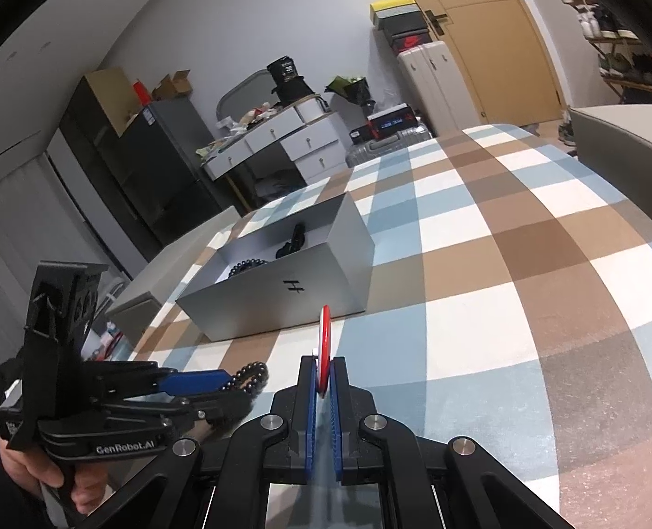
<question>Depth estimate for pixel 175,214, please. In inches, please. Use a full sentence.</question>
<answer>From the viewpoint of this photo, pixel 175,214 is 85.4 in away.</answer>
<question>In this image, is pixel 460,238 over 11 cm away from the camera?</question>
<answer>yes</answer>
